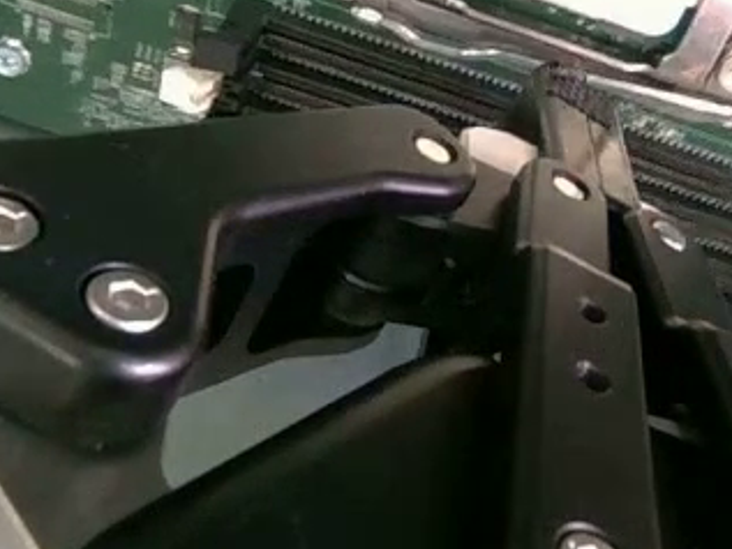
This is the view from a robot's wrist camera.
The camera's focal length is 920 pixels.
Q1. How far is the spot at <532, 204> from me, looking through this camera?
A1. roughly 114 millimetres

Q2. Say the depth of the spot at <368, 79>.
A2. roughly 175 millimetres

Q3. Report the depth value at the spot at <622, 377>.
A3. roughly 88 millimetres

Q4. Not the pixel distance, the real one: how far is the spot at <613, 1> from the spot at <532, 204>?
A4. roughly 56 millimetres

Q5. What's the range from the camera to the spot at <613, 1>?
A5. roughly 150 millimetres

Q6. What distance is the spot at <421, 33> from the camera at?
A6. roughly 168 millimetres

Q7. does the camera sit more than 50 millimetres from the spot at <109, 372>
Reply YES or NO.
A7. YES

